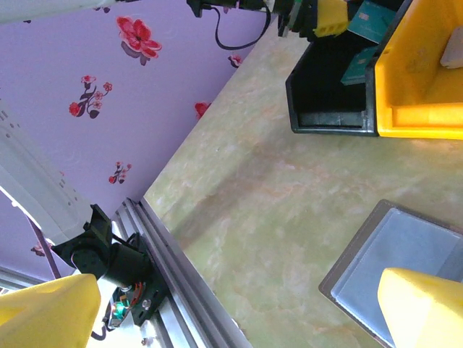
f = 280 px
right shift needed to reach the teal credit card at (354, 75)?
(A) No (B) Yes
(B) Yes
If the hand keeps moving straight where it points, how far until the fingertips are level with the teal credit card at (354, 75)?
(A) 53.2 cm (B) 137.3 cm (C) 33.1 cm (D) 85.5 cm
(C) 33.1 cm
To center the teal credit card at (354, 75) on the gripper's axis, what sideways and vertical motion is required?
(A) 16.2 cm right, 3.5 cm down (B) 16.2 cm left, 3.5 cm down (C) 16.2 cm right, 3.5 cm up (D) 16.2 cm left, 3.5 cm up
(C) 16.2 cm right, 3.5 cm up
